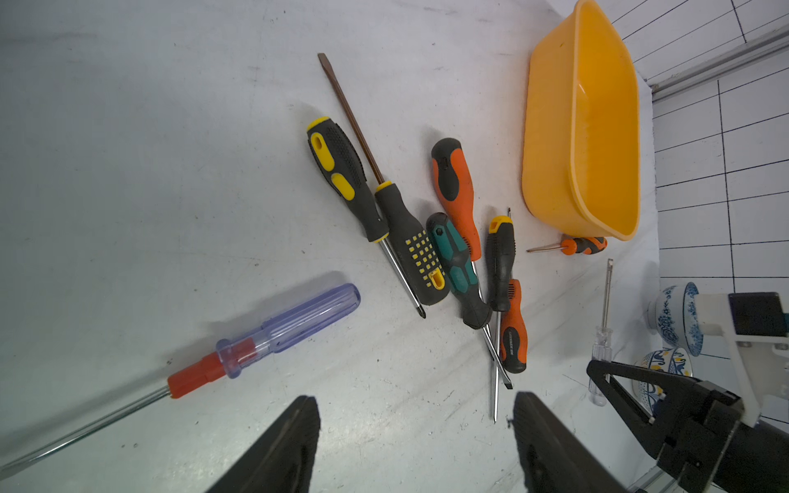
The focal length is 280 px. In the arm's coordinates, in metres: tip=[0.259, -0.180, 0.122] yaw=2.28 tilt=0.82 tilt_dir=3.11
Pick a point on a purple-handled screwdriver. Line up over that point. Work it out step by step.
Purple-handled screwdriver: pixel (298, 313)
Spot straight below the gripper: (311, 343)
Error right in the image ≈ -0.011 m
Error up in the image ≈ 0.020 m
Image right, in the arm's axes = (cos(yaw), sin(yaw)) = (cos(2.28), sin(2.28)) = (-0.651, 0.759)
Image up, in the arm's axes = (-sin(yaw), cos(yaw)) = (-0.759, -0.651)
Move = error right × image right + error up × image up = -0.011 × (-0.651, 0.759) + 0.020 × (-0.759, -0.651) = (-0.008, -0.021) m
New position = tip + move = (0.259, -0.180) + (-0.008, -0.021) = (0.251, -0.201) m
Length of the move = √((-0.008)² + (-0.021)²) = 0.022 m
Lined up before the move (within 0.02 m)? 0.022 ≥ 0.02, so no
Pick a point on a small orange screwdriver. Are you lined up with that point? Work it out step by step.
Small orange screwdriver: pixel (584, 245)
Spot straight below the gripper: (311, 343)
Error right in the image ≈ 0.328 m
Error up in the image ≈ 0.075 m
Image right, in the arm's axes = (cos(yaw), sin(yaw)) = (cos(2.28), sin(2.28)) = (-0.651, 0.759)
Image up, in the arm's axes = (-sin(yaw), cos(yaw)) = (-0.759, -0.651)
Move = error right × image right + error up × image up = 0.328 × (-0.651, 0.759) + 0.075 × (-0.759, -0.651) = (-0.270, 0.200) m
New position = tip + move = (0.259, -0.180) + (-0.270, 0.200) = (-0.011, 0.020) m
Length of the move = √((-0.270)² + 0.200²) = 0.336 m
Lined up (within 0.02 m)? 0.336 ≥ 0.02, so no
